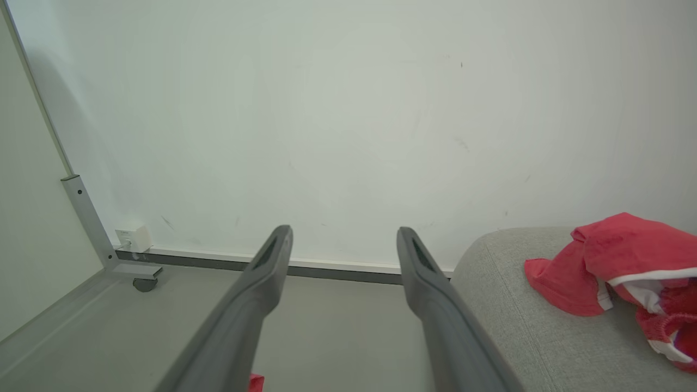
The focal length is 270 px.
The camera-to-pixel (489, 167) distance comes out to 61.8 centimetres.
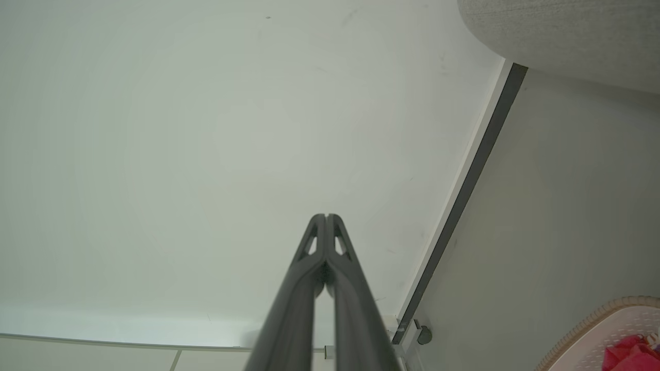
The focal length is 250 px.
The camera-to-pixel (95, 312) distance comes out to 95.5 centimetres.
